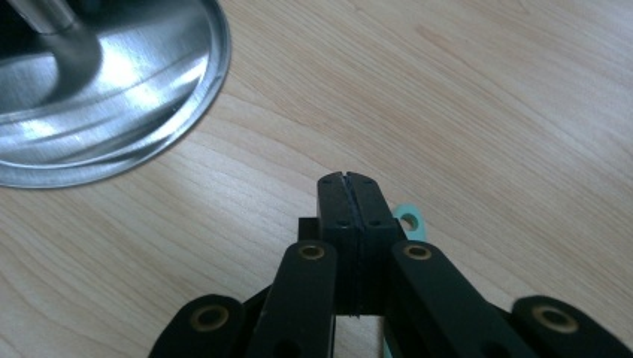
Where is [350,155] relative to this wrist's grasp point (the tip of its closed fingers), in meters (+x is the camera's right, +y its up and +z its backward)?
(0.007, 0.017, -0.041)

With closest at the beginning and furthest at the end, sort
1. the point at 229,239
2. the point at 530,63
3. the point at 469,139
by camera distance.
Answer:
the point at 229,239
the point at 469,139
the point at 530,63

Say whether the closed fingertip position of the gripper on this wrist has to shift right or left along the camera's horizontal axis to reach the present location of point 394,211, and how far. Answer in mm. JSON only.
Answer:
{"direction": "right", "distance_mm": 26}

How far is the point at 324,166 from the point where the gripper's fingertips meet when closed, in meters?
0.040

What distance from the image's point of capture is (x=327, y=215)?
0.082m

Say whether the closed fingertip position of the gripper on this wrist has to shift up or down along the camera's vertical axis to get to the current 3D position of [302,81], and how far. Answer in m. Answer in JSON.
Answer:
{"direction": "up", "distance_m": 0.056}

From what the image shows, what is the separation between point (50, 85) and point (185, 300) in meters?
0.116

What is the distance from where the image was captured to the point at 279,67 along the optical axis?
16.8cm

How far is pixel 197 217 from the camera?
13.6 cm

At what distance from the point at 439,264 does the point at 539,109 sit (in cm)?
15.2

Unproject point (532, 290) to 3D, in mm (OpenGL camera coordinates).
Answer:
(92, -48, -137)

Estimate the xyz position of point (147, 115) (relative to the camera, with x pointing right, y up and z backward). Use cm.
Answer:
(-7.7, 2.9, -14.8)

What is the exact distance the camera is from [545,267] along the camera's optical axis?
0.141 metres

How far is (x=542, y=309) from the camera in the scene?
0.182 feet

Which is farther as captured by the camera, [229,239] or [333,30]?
[333,30]

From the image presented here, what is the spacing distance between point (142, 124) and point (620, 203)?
0.229 m

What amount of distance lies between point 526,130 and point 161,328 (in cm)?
19.1

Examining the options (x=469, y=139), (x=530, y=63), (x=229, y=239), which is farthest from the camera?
(x=530, y=63)

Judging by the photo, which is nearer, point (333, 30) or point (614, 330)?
point (614, 330)

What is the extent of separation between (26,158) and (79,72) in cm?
4.5

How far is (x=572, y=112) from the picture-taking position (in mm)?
174

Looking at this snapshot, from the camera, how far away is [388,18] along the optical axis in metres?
0.186

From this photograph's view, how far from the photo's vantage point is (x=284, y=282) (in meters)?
0.061

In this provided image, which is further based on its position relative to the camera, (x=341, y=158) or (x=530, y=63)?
(x=530, y=63)

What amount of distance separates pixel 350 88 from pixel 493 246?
101 millimetres

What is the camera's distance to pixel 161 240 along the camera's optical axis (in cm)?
13.2

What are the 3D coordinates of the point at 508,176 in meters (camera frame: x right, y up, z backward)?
(0.093, 0.001, -0.156)
